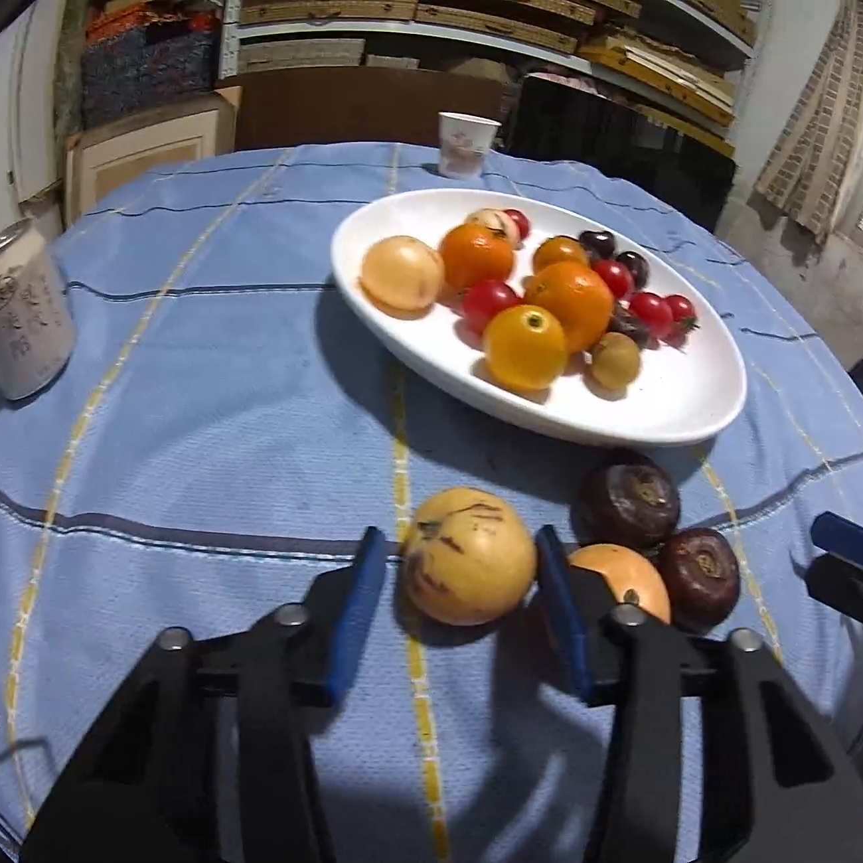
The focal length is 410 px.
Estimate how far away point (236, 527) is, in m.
0.13
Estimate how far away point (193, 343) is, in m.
0.18
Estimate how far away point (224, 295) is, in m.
0.21
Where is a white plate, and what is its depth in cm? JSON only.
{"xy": [687, 393], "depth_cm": 21.1}
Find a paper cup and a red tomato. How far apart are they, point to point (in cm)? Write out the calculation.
Paper cup: at (465, 136), depth ≈ 38.6 cm
Red tomato: at (488, 298), depth ≈ 19.0 cm
Offset across the image ≈ 28.8 cm
Depth offset = 38.6 - 19.0 = 19.6 cm
Straight-line distance = sqrt(offset across the image^2 + depth offset^2) = sqrt(28.8^2 + 19.6^2) = 34.8 cm
